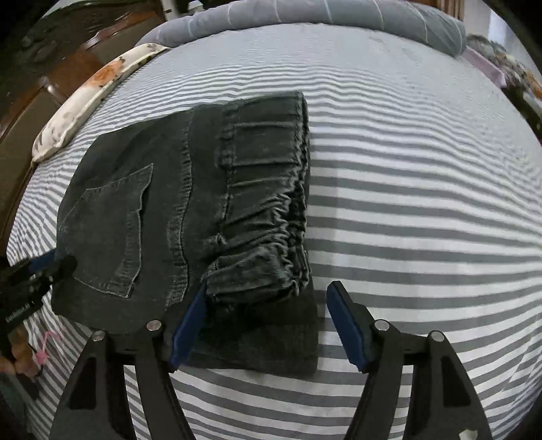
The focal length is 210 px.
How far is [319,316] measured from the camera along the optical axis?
0.122 meters

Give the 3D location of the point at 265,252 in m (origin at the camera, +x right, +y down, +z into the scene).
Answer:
(-0.002, 0.011, 0.098)

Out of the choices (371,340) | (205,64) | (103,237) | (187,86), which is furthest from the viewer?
(205,64)

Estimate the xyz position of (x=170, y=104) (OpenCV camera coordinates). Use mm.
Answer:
(-159, -202, 263)

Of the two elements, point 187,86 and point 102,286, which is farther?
point 187,86

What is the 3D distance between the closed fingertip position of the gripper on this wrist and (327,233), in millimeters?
54

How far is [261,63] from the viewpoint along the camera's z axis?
28.4 cm

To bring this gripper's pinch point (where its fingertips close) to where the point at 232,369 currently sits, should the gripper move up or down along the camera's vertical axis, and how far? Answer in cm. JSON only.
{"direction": "down", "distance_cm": 5.8}

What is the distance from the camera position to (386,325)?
0.226 feet

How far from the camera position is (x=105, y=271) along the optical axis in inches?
5.56

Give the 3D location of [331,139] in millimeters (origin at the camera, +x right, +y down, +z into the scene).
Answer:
(58, -85, 175)

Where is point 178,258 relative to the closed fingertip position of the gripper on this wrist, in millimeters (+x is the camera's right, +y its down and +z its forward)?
(-63, -17, 2)

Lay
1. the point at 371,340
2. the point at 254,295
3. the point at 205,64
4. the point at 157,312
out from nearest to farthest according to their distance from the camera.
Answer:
the point at 371,340, the point at 254,295, the point at 157,312, the point at 205,64

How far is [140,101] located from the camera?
0.311 m

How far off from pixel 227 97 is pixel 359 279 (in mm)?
267

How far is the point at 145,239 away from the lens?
0.145 meters

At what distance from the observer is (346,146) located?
0.170m

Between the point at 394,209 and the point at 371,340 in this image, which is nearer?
the point at 371,340

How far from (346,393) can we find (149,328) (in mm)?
122

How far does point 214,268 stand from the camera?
4.15 inches

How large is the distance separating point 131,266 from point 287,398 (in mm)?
152

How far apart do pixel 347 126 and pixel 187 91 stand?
0.884 feet

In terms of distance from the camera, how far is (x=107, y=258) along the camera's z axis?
146 mm

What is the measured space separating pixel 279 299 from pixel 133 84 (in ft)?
2.307

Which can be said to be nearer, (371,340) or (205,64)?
(371,340)

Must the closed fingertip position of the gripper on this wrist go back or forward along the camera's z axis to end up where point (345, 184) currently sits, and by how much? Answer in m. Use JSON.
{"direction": "forward", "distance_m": 0.025}

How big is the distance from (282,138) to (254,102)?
0.044 metres
